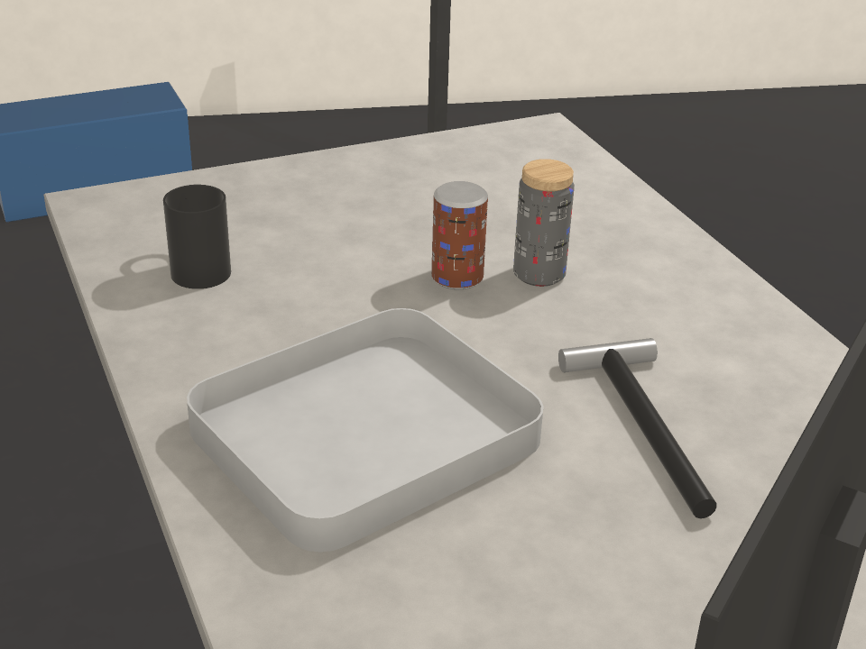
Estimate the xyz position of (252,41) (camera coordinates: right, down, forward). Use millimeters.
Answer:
(-523, -818, 3651)

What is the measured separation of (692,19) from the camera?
3.86m

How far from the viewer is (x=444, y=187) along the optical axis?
5.057 ft

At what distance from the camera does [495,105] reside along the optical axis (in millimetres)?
3862

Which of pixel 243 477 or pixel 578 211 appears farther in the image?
pixel 578 211

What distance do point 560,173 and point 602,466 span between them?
1.306 feet

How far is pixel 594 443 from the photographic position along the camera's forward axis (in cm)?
132.4

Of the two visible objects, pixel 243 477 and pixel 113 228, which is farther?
pixel 113 228

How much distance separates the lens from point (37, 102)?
3.21 m

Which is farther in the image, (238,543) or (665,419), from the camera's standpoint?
(665,419)

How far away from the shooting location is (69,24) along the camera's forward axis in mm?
3531

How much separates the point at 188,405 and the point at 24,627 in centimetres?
95.7

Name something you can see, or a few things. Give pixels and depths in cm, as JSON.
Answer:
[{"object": "jar", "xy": [543, 222], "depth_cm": 152.9}, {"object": "hammer", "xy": [643, 411], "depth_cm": 133.4}]

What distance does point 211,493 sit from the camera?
1.24 meters

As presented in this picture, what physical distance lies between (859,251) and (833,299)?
267 mm

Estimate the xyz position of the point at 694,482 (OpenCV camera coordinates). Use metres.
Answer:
(0.256, 0.155, 1.236)

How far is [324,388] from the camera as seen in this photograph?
1388mm

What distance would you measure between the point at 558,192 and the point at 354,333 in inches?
11.98
